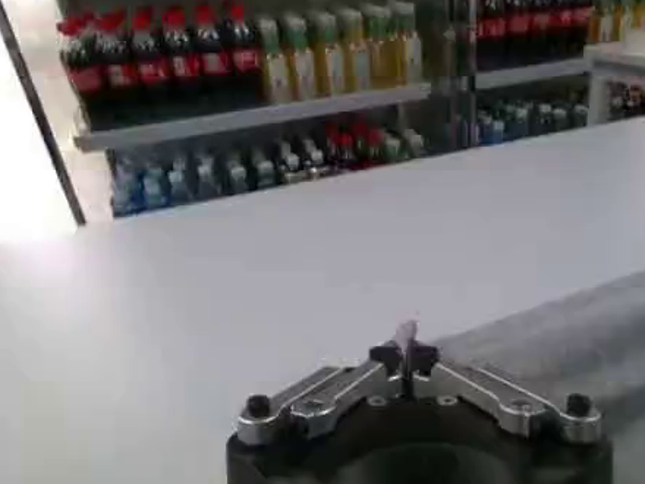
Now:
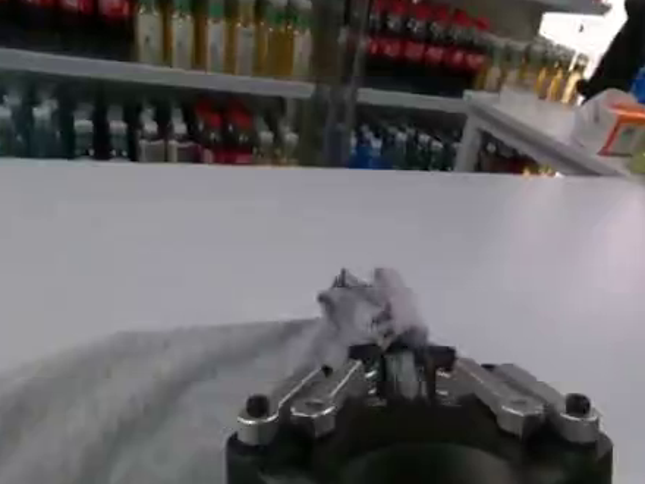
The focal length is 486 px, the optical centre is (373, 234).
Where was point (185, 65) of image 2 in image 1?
[312, 96]
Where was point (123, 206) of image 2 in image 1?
[362, 208]
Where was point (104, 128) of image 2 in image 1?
[254, 170]
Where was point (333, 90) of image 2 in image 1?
[452, 83]
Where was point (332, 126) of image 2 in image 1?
[454, 119]
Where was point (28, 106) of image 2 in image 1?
[193, 167]
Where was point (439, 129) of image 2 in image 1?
[557, 97]
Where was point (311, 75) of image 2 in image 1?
[425, 75]
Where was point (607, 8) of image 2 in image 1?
out of view
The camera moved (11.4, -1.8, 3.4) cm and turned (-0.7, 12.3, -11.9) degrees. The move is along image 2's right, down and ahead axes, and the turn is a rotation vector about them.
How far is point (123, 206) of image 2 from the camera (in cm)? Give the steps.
Match in image 1: (362, 208)
Lens distortion: small
Corrected for the turn = (362, 208) rotated by (0.7, -12.3, 11.9) degrees = (263, 188)
Shift in x = 263 - 123 = 140 px
Pixels from centre = 263 - 373 = -110 px
Depth = (focal length * move right - pixels from centre * move ahead) / shift = (486 * 11.4 - (-110) * 3.4) / 140 = (5540.4 - (-374)) / 140 = 5914.4 / 140 = 42.2 cm
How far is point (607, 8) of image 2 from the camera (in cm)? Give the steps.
Match in image 1: out of view, so can't triangulate
Estimated depth ~ 158.2 cm
